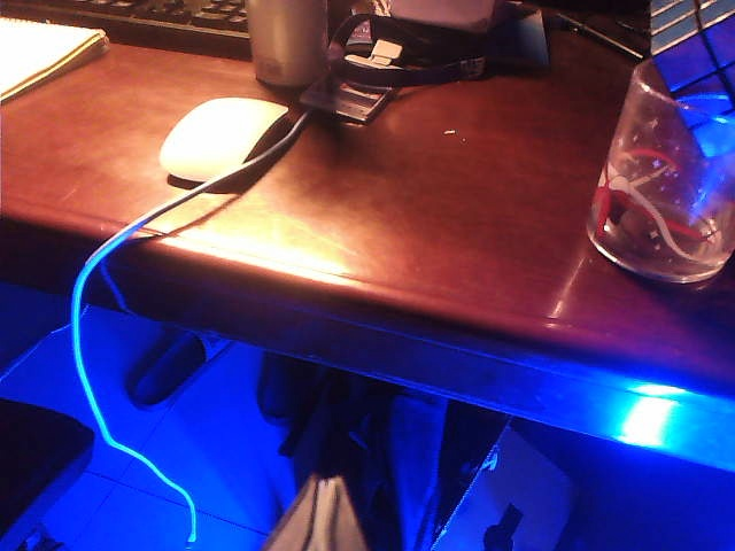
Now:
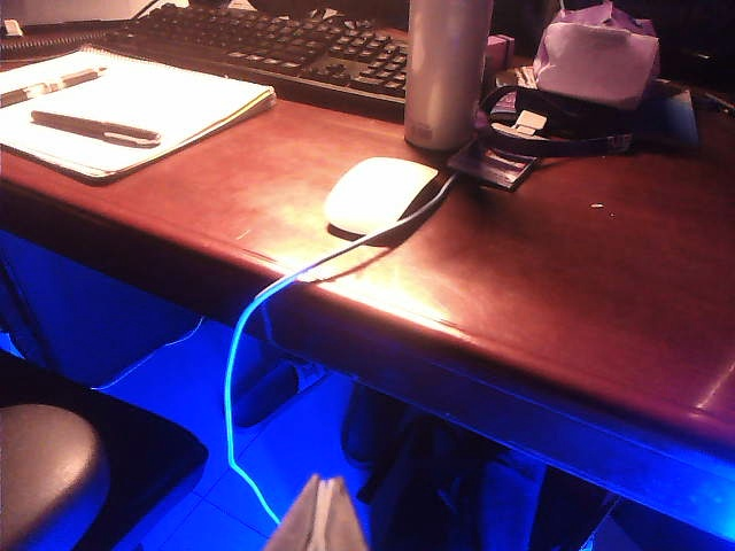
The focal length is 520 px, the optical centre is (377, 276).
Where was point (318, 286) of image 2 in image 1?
[160, 242]
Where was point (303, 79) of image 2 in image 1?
[139, 20]
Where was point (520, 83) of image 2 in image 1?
[376, 11]
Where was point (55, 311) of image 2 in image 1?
out of view
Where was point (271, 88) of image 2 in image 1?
[101, 32]
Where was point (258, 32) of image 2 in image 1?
out of view
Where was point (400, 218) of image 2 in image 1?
[245, 161]
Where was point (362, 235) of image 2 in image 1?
[202, 183]
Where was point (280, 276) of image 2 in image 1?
[110, 235]
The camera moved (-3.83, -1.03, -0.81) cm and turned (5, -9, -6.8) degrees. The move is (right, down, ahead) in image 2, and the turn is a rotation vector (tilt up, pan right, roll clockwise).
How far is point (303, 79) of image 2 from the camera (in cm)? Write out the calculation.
Match in image 1: (139, 20)
Lens distortion: small
With the camera's turn undone = (139, 20) rotated by (-5, 9, 6.8) degrees = (265, 66)
Shift in x = 265 - 303 = -38 px
Pixels from centre = 265 - 377 = -112 px
Depth = (focal length · move right - pixels from centre · move ahead) / shift = (520 · (-3.83) - (-112) · (-0.81)) / (-38) = (-1991.6 - 90.72) / (-38) = -2082.32 / (-38) = 54.8 cm
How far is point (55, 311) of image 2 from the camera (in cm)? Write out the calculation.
Match in image 1: out of view, so can't triangulate
Estimated depth ≈ 103.7 cm
